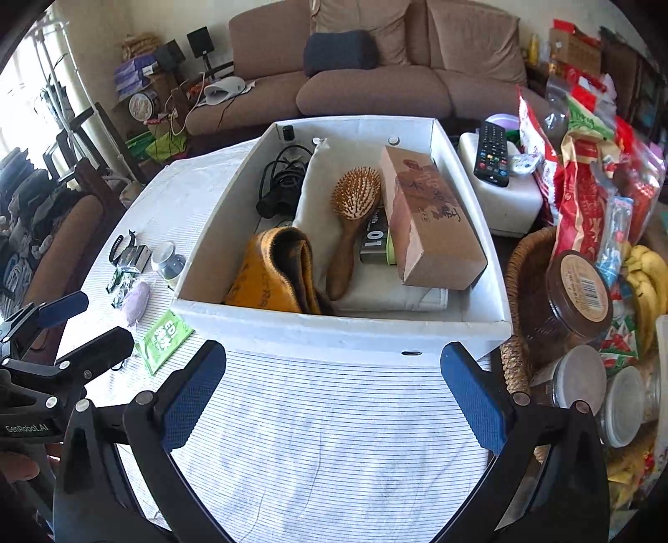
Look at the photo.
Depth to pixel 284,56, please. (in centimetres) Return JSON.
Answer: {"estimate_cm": 111.4}
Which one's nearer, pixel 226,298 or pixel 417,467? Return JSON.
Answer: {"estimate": "pixel 417,467"}
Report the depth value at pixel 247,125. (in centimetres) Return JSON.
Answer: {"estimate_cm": 98.0}
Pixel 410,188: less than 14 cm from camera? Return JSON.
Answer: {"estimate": false}
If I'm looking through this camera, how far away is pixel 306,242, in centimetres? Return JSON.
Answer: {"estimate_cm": 24.6}
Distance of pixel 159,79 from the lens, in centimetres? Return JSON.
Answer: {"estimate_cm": 113.9}
